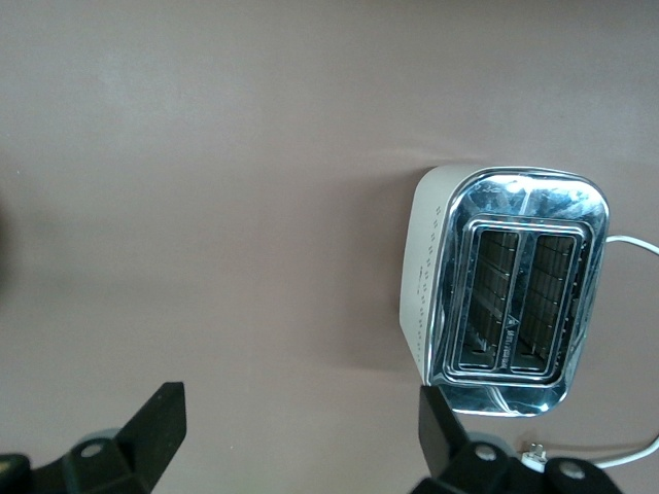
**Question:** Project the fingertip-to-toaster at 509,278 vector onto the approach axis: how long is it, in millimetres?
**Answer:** 212

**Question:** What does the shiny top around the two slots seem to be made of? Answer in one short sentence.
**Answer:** It seems to be made of polished, chrome-like metal.

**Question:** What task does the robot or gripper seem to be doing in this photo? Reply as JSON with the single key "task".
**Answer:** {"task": "approaching or positioning near a toaster"}

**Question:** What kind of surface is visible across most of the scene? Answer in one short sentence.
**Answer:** It is a plain, smooth, greyish-beige surface.

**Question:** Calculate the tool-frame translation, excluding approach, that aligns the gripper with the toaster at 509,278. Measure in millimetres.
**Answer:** 180 right and 7 up

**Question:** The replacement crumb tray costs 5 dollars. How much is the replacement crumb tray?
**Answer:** 5 dollars

